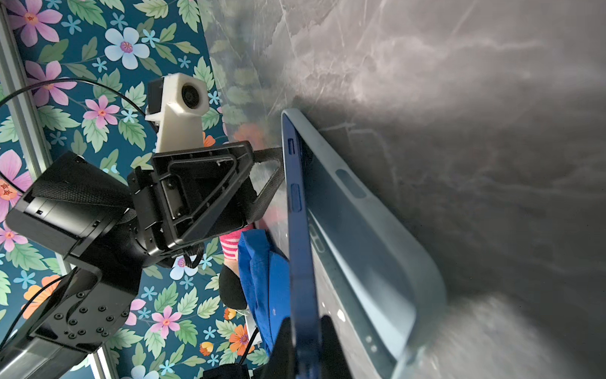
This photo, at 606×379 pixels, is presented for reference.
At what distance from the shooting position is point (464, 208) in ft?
0.267

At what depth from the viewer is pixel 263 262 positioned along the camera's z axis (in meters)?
0.358

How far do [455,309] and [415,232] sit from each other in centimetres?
2.9

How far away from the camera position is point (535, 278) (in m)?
0.067

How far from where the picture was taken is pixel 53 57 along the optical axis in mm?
553

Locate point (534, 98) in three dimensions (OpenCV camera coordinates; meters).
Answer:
(0.055, -0.020, 0.058)

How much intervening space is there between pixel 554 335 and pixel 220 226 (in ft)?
0.712

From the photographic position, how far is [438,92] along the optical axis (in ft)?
0.265

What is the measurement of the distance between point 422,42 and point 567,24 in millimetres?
37

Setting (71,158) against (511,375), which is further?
(71,158)

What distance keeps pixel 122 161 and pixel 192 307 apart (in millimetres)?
406

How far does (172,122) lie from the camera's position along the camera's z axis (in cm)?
22.5

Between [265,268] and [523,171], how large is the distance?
32.6cm

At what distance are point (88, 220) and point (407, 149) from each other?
0.253 m

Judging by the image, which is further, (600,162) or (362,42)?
(362,42)

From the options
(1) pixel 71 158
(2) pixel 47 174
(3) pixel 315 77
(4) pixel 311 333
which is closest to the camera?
(4) pixel 311 333

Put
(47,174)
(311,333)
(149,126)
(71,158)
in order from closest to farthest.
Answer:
(311,333)
(47,174)
(71,158)
(149,126)

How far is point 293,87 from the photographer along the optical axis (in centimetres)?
18.5

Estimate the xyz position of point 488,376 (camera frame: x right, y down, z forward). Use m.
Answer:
(0.064, 0.060, 0.087)

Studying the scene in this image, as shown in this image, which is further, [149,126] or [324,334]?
[149,126]

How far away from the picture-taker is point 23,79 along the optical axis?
0.525 meters

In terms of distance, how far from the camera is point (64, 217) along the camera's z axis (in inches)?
8.09

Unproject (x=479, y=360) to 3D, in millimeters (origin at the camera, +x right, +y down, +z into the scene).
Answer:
(62, 57, 89)
